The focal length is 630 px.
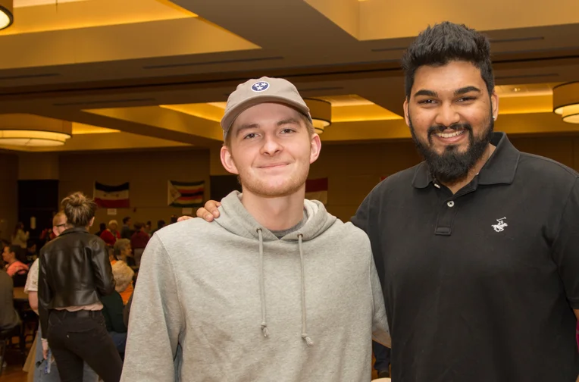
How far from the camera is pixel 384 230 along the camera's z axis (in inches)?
75.6

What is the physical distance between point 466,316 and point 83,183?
19.1 m

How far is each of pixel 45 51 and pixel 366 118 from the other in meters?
8.24

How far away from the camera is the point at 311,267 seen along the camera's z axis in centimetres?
167

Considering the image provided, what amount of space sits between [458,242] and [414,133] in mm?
343

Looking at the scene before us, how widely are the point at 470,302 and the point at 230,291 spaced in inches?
25.1

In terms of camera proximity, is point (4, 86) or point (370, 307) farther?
point (4, 86)

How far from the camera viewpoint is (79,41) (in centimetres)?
748

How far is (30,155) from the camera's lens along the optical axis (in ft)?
62.8

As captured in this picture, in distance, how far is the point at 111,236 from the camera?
40.5 feet

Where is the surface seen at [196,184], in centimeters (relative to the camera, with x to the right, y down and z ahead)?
(-264, -18, 1803)

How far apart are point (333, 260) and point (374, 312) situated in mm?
272

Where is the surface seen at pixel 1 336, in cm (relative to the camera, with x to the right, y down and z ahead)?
(-255, 129, 561)

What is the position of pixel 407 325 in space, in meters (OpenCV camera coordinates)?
(0.33, 0.38, 1.79)

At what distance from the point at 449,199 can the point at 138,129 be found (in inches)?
469

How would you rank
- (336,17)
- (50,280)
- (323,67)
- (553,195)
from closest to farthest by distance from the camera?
(553,195)
(50,280)
(336,17)
(323,67)

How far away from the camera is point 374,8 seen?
21.5ft

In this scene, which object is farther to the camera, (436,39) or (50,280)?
(50,280)

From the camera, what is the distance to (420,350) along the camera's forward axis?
1740mm

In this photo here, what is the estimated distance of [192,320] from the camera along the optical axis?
1.57 m

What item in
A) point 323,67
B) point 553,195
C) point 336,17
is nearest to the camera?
point 553,195

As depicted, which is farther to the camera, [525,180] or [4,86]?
[4,86]

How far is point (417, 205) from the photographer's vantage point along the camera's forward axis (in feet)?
6.15
